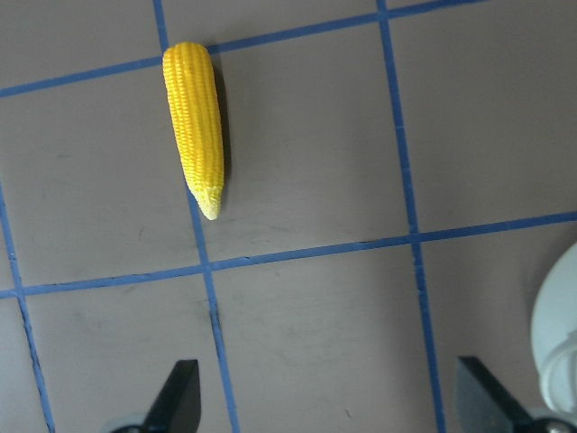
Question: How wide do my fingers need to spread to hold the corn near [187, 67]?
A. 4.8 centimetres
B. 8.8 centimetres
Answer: A

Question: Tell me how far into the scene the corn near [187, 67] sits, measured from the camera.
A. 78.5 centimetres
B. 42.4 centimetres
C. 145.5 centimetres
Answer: B

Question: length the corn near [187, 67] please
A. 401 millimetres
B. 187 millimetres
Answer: B

